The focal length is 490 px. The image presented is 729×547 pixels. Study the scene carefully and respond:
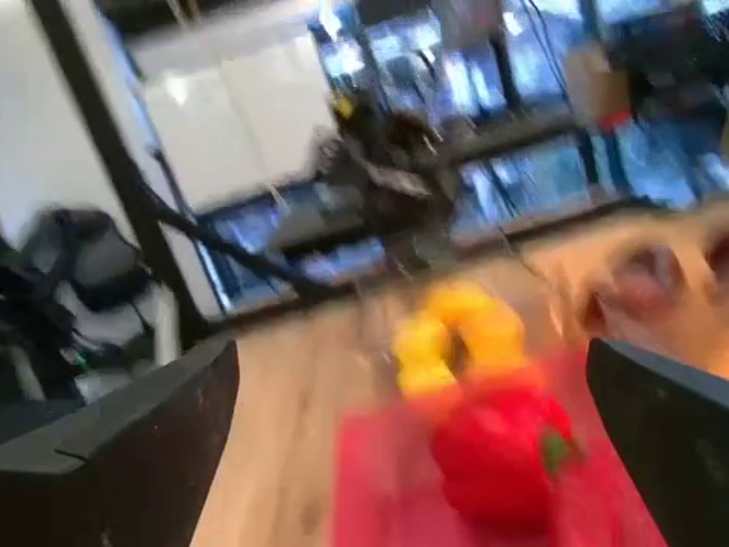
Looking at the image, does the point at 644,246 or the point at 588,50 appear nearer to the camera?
the point at 644,246

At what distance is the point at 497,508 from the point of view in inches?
10.79

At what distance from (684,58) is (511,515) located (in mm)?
2563

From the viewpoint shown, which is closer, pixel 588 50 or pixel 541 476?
pixel 541 476

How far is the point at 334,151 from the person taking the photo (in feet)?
1.767

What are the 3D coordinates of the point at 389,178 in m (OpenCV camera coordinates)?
(0.029, -0.108, 0.565)

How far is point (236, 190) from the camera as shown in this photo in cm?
331.5

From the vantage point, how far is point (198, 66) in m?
3.141

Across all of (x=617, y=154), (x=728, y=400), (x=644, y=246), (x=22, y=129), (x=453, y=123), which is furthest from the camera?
(x=617, y=154)

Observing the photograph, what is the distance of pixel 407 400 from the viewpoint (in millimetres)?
344

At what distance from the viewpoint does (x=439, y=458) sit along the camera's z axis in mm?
297

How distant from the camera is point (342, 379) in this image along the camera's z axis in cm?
54.9

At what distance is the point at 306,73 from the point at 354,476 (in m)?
3.169

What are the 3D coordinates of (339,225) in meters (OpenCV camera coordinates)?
(-0.054, -0.104, 1.088)

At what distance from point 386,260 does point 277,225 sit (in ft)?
1.941

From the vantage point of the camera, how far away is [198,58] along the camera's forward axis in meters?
3.131

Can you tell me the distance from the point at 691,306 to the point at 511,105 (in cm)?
123.8

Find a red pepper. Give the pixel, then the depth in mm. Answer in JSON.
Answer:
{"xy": [497, 439], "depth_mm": 273}
